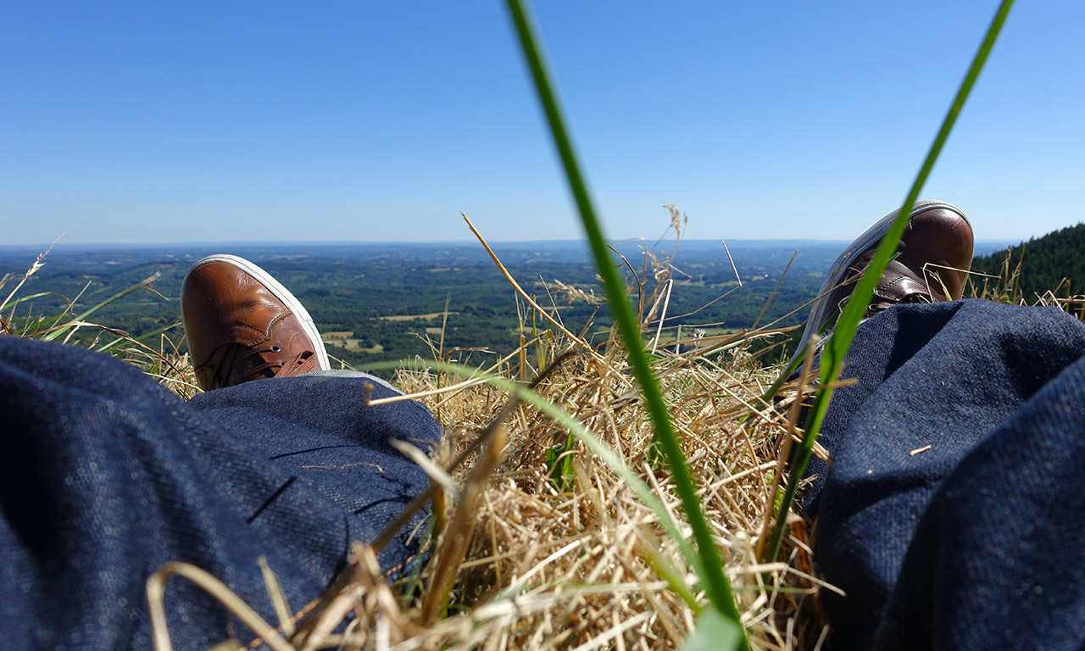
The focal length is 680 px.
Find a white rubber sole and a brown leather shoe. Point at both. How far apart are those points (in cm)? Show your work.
White rubber sole: pixel (854, 255), depth ≈ 56.2 cm
Brown leather shoe: pixel (906, 272), depth ≈ 51.9 cm
Offset across the image ≈ 2.7 cm
Depth offset = 56.2 - 51.9 = 4.3 cm
Total distance = √(offset across the image² + depth offset²) = √(2.7² + 4.3²) = 5.1 cm
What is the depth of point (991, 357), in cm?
26.3
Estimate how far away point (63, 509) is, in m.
0.192
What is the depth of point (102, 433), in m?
0.200
